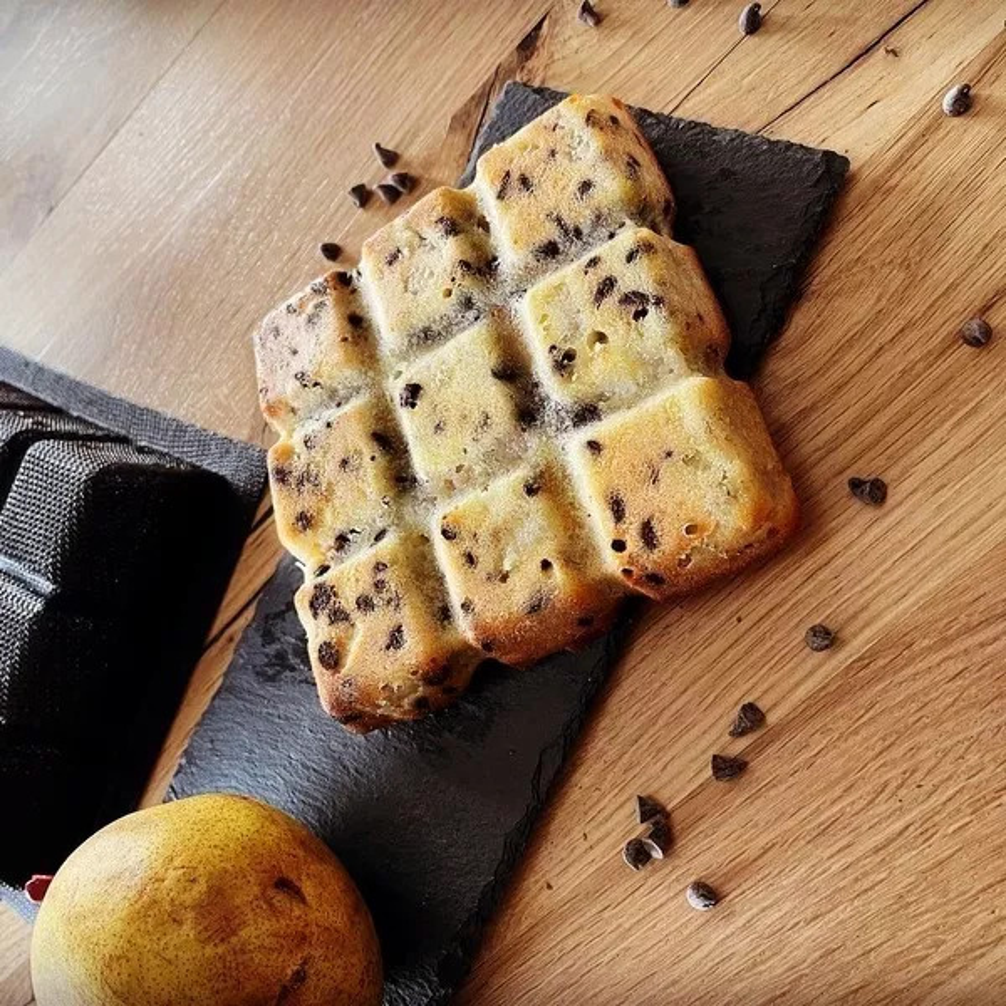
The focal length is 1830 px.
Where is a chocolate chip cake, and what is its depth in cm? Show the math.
Location: (508, 423)
Edge pixels: (347, 725), (649, 151)
Span in pixels = √((649 - 347)² + (725 - 151)²) = 649 px
Actual span ≈ 17.5 cm
Depth = focal length · actual span / span in pixels = 1830 · 17.5 / 649 = 49.3 cm
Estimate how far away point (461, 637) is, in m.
0.495
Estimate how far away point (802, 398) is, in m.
0.485
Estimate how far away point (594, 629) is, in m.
0.492
